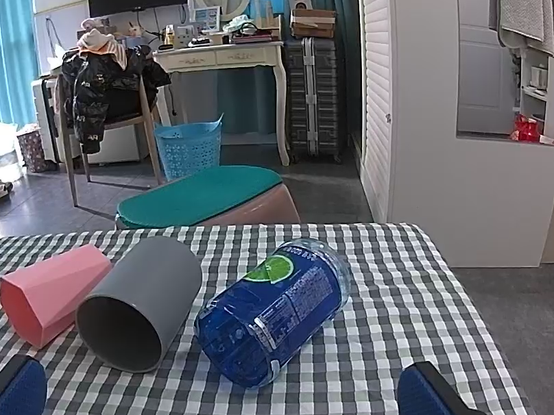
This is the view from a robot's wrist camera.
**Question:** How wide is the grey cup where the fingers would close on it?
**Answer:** approx. 6.8 centimetres

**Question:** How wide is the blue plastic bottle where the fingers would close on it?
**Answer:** approx. 6.2 centimetres

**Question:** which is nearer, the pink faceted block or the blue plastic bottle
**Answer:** the blue plastic bottle

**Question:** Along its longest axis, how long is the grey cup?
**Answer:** approx. 11.4 centimetres

